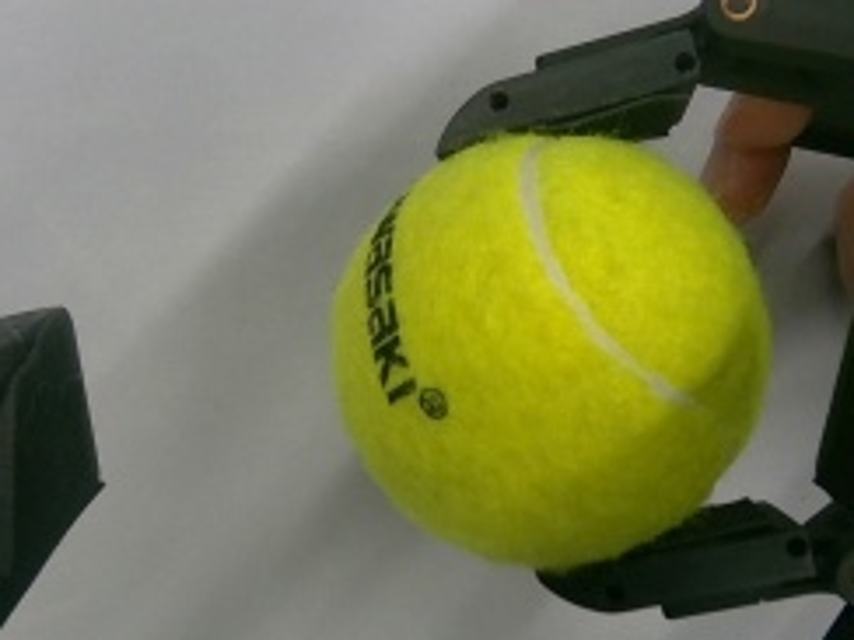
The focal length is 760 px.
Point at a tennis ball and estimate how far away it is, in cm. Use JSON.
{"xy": [551, 316], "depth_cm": 9.3}
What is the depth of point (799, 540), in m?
0.113
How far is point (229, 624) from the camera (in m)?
0.175
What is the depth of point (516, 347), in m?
0.094
